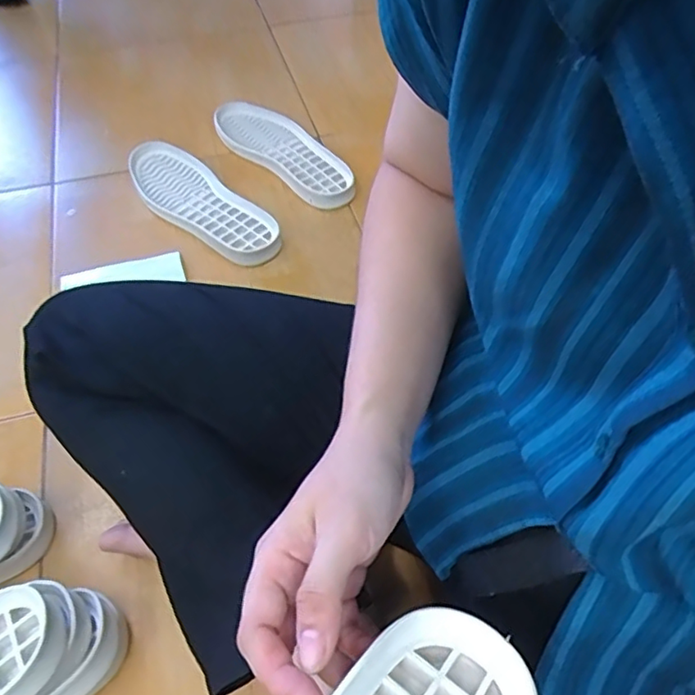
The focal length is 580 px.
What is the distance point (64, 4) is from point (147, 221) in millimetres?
675

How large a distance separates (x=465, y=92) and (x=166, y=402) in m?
0.291

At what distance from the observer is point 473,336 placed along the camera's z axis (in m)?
0.384

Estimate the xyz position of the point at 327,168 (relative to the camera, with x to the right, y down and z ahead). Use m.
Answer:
(-0.029, -0.255, 0.829)

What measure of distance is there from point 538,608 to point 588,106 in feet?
0.845

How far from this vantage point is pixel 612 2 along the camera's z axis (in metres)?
0.151

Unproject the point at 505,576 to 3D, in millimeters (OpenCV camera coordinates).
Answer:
(92, 134, 340)

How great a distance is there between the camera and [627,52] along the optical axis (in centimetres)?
15.4

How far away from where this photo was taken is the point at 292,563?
279mm

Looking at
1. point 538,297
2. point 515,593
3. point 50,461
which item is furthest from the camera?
point 50,461

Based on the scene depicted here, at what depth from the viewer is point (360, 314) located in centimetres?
37.2

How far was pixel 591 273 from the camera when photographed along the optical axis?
0.231 meters

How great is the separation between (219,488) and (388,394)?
0.506ft

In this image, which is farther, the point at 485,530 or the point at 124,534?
the point at 124,534

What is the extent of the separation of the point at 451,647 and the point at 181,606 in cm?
20.2

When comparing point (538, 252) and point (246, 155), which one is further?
point (246, 155)

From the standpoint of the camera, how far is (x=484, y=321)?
313 millimetres

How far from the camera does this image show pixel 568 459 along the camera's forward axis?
26.8 centimetres

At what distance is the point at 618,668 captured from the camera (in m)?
0.317

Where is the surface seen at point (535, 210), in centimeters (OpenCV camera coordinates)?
(7.6, -5.5, 23.5)

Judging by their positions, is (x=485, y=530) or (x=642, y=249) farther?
(x=485, y=530)

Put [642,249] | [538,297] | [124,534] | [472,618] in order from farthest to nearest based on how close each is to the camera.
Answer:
[124,534] → [472,618] → [538,297] → [642,249]

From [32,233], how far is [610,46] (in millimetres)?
855
